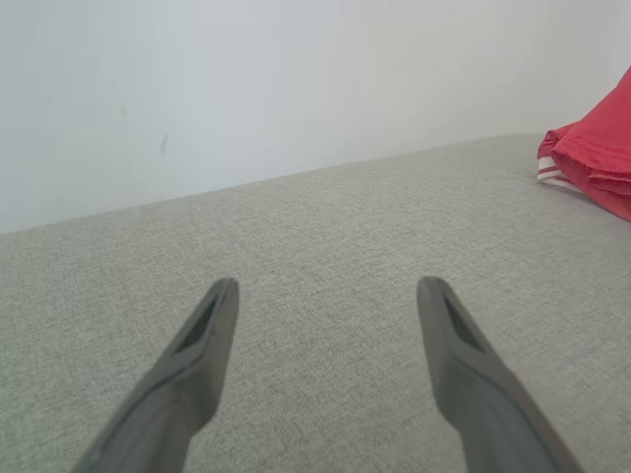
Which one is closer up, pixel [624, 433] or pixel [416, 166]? Pixel [624, 433], it seems.
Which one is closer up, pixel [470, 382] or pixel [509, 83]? Pixel [470, 382], it seems.
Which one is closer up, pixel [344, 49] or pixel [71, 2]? Pixel [71, 2], it seems.
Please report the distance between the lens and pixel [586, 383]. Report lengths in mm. 167mm from the camera.
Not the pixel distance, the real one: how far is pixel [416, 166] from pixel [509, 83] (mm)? approx 417mm
